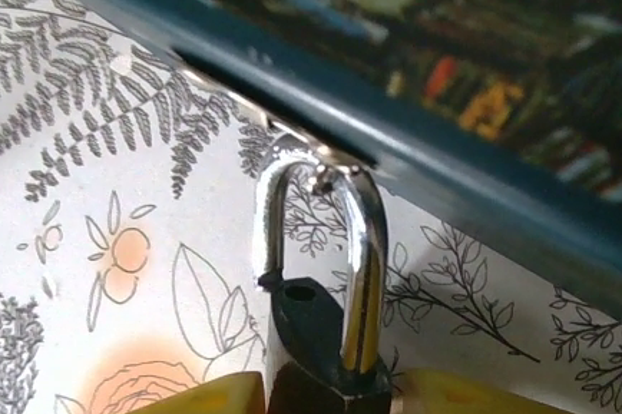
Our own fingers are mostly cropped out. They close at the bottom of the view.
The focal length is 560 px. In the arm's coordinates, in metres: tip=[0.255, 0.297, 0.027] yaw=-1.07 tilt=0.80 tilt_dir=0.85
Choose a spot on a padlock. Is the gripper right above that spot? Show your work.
Padlock: pixel (321, 408)
Going straight down, the gripper lands at: (332, 398)
Offset right in the picture: about 0.004 m
Offset up in the picture: about 0.000 m
Picture right, in the arm's axes = (cos(yaw), sin(yaw)) = (cos(-1.07), sin(-1.07)) = (0.480, -0.877)
Picture up, in the arm's axes = (-sin(yaw), cos(yaw)) = (0.877, 0.480)
Move = offset right * picture right + offset up * picture up = 0.004 * (0.480, -0.877) + 0.000 * (0.877, 0.480) = (0.002, -0.004) m
Goal = tip + move = (0.255, 0.297) + (0.002, -0.004) = (0.257, 0.293) m
Distance to move = sqrt(0.002^2 + (-0.004)^2) = 0.004 m
Lined up (within 0.02 m)? 0.004 < 0.02, so yes
